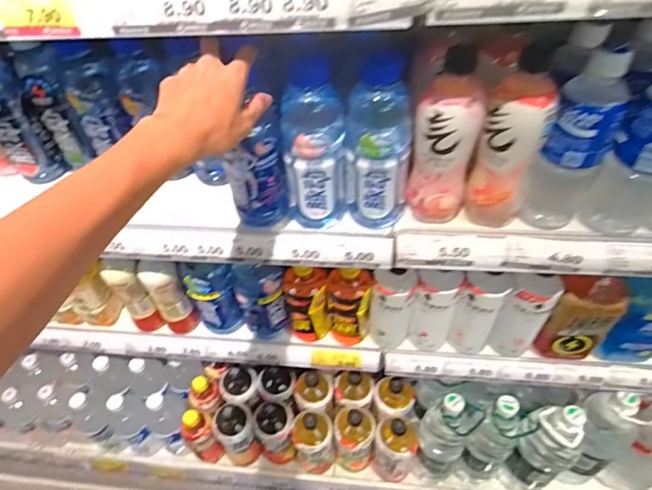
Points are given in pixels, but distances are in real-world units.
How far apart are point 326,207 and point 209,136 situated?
206mm

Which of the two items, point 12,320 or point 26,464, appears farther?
point 26,464

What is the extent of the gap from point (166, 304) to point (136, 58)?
1.308ft

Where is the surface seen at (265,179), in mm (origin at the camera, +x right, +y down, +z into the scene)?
(-71, -76, 511)

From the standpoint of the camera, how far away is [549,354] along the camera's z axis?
0.755 metres

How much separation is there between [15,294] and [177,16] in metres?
0.252

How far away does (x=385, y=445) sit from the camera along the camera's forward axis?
888 mm

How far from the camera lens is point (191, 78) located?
1.213 feet

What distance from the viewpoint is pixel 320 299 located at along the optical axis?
0.711m

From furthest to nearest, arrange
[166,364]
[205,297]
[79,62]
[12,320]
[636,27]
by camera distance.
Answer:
[166,364] → [205,297] → [79,62] → [636,27] → [12,320]

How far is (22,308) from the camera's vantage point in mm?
230

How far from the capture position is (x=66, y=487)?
1.123m

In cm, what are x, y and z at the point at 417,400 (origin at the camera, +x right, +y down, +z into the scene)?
(19.6, 33.7, 96.7)

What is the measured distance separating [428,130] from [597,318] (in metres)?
0.417

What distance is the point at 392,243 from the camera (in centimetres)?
55.5

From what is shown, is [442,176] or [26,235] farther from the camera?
[442,176]

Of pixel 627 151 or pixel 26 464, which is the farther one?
pixel 26 464

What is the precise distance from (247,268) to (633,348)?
617mm

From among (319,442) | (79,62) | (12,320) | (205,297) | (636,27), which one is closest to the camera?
(12,320)

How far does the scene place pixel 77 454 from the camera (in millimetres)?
1084

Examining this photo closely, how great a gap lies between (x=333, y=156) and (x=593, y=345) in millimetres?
538

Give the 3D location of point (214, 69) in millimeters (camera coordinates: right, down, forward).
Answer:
(-98, -153, 377)

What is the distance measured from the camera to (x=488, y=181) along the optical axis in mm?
513
